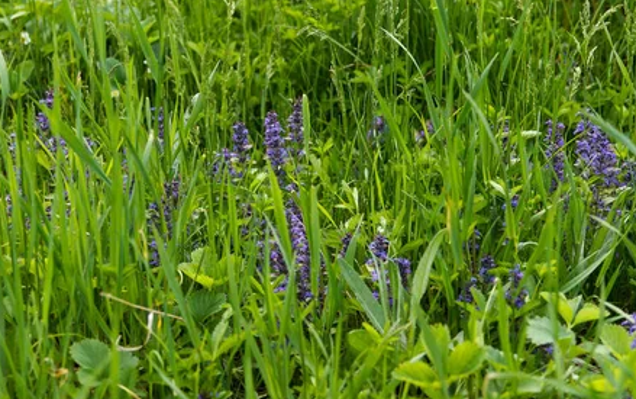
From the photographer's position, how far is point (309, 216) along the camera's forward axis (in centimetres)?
223

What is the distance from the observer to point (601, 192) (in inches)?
102

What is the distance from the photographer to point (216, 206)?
105 inches

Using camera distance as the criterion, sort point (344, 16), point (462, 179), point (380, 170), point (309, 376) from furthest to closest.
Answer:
point (344, 16), point (380, 170), point (462, 179), point (309, 376)

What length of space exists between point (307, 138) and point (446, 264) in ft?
1.29

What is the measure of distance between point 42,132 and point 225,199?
559 mm

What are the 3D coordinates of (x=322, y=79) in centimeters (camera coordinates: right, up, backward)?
(1, 35, -339)

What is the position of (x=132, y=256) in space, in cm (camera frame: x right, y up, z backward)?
(-36, -11, -226)

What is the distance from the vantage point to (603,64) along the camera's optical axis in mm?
3429

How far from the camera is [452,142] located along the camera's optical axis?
2.33m

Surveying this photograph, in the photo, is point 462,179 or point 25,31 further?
point 25,31

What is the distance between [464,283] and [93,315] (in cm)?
71

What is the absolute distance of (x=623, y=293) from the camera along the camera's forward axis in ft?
8.13

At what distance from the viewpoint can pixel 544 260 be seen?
2371 mm

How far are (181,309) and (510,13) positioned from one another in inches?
64.7

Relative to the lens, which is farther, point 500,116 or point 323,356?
point 500,116

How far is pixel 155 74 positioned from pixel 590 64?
108cm

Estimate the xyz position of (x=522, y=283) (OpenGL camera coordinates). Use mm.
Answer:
(376, -155, -2195)

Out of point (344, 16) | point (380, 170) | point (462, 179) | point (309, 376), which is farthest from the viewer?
point (344, 16)

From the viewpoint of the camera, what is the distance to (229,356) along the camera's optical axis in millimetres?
2177

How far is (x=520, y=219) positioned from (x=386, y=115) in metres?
0.35

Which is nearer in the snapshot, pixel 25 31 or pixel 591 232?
pixel 591 232

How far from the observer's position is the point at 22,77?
3.06m
